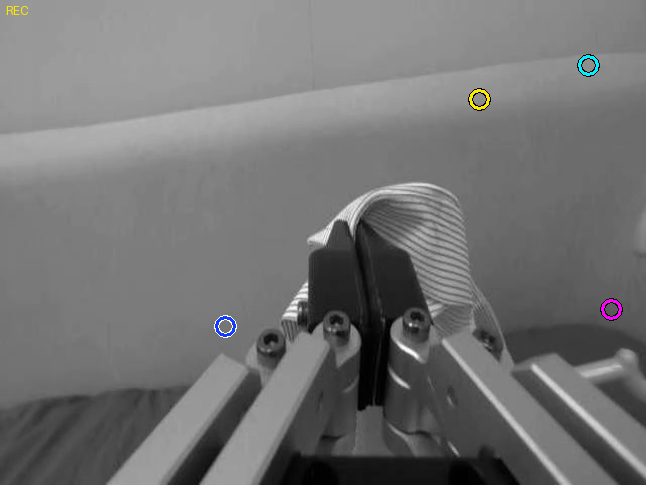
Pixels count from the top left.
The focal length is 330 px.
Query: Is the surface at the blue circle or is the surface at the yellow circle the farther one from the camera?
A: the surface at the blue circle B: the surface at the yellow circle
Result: A
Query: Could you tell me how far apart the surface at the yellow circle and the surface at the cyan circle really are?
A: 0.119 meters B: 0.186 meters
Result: B
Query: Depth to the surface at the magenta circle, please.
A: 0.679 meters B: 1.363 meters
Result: A
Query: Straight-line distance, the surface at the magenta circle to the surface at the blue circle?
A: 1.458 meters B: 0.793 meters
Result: B
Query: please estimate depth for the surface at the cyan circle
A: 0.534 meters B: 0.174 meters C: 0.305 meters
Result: A
